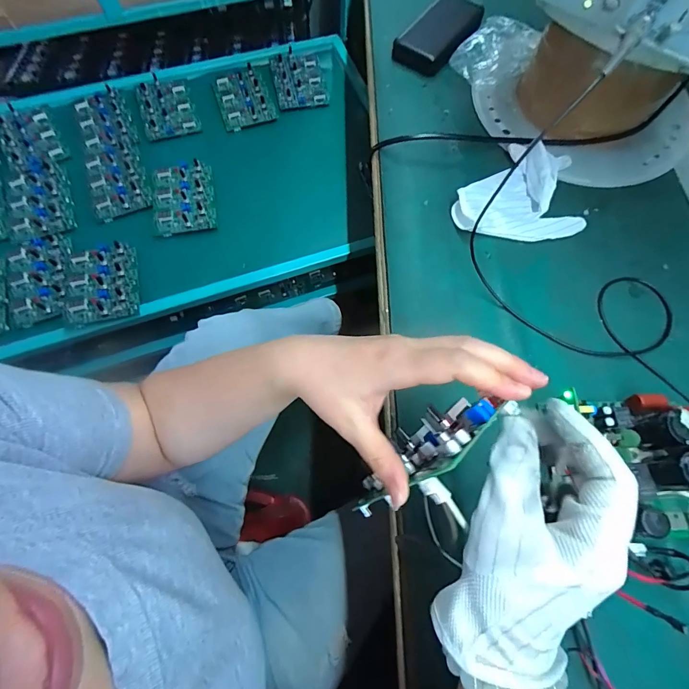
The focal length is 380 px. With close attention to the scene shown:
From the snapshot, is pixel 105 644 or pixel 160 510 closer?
pixel 105 644

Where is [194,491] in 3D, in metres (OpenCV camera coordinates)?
(-0.168, 0.164, 0.425)

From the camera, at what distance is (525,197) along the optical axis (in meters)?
0.469

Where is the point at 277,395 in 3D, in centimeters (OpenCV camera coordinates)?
(-5.1, 3.8, 28.7)

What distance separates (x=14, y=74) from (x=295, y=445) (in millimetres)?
1210

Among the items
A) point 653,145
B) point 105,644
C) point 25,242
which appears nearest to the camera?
point 105,644

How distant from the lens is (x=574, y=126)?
0.483 metres

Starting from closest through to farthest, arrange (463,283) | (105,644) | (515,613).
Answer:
(515,613) → (105,644) → (463,283)

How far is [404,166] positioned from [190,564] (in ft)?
1.580

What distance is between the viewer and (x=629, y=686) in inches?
12.25

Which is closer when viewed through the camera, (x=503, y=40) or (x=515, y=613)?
(x=515, y=613)

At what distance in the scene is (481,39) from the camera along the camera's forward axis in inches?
21.09

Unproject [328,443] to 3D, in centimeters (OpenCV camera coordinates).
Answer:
(-4.7, 28.8, 110.4)

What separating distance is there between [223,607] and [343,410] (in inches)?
7.01

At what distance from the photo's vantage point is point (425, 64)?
0.542 m

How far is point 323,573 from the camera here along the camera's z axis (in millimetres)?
493

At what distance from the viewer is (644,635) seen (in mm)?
321

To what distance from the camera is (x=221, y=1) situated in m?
0.707

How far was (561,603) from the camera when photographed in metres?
0.185

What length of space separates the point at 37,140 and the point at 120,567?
830 mm

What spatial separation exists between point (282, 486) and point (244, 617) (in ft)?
2.562

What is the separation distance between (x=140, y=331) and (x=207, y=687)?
599 mm

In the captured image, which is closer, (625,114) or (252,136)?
(625,114)
